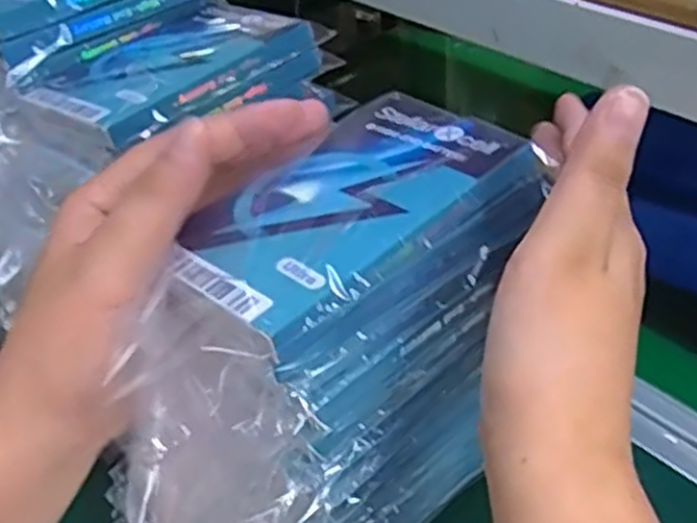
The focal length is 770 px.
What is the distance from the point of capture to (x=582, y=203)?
23.1 centimetres

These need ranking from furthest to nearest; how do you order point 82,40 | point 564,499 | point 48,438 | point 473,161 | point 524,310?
point 82,40 → point 473,161 → point 48,438 → point 524,310 → point 564,499

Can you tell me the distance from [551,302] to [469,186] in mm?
65

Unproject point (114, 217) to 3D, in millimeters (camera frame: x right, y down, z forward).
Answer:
(-75, -14, 253)

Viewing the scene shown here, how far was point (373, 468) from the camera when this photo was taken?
29.7 centimetres

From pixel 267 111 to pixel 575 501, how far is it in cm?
16.7

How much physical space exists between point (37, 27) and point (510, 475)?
1.044 feet

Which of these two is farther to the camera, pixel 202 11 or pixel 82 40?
pixel 202 11

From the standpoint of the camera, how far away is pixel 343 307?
24.4cm

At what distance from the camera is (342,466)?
0.282m

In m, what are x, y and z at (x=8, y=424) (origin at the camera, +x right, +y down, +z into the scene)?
(-0.109, 0.052, 0.255)

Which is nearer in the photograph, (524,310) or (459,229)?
(524,310)

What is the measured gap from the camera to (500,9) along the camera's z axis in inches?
15.75

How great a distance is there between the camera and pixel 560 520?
208 mm

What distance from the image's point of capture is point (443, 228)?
0.883 ft

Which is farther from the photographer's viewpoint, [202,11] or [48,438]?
[202,11]

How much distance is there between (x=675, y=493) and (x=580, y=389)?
0.722ft

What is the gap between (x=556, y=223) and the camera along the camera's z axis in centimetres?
23.2

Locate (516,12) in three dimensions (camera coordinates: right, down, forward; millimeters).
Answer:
(87, -128, 394)

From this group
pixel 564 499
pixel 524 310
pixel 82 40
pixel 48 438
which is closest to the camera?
pixel 564 499

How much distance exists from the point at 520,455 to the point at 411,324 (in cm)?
7.3

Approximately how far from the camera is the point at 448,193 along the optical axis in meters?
0.274

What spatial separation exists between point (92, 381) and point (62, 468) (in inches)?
1.67
